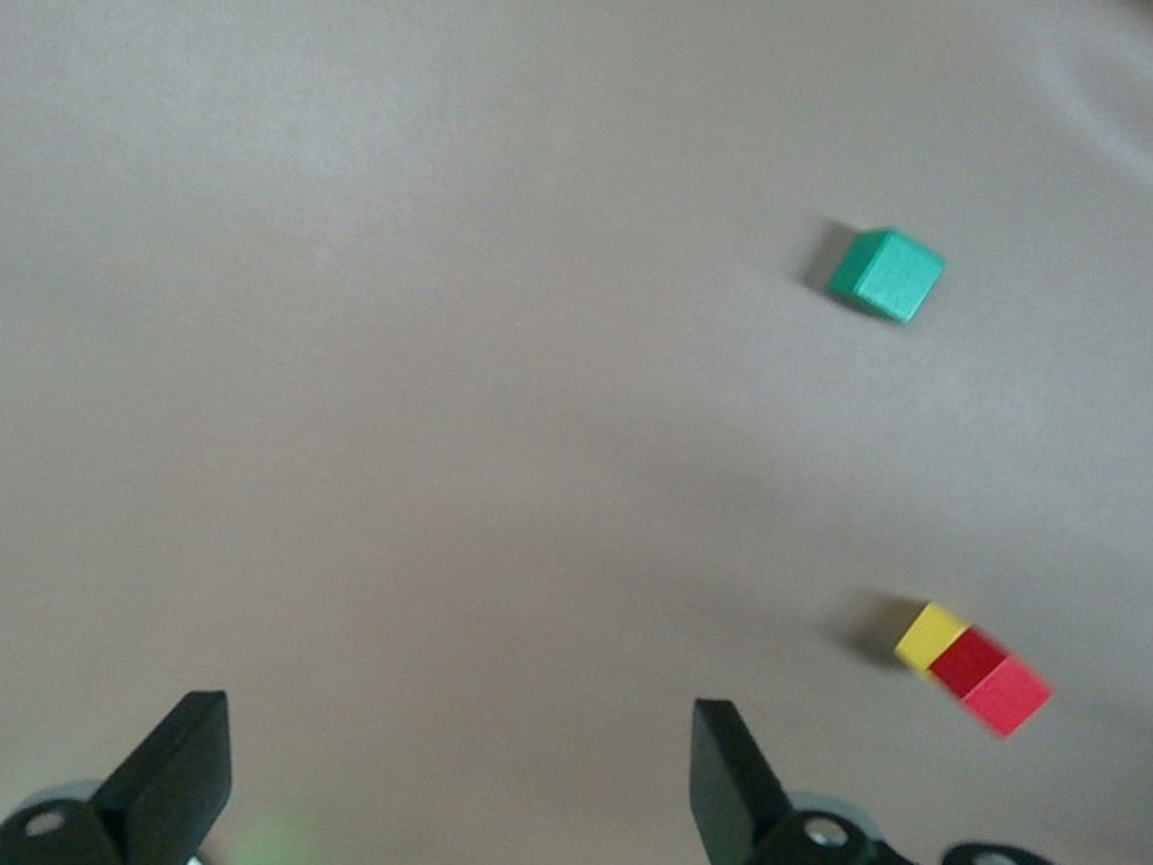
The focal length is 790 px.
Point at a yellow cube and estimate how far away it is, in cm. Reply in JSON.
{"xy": [935, 628], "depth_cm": 63.6}
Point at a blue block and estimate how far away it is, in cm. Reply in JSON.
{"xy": [890, 274], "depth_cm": 54.5}
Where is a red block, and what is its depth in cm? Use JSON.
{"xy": [983, 675], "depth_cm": 56.8}
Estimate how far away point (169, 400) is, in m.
0.609
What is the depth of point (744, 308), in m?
0.597
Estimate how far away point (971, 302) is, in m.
0.598
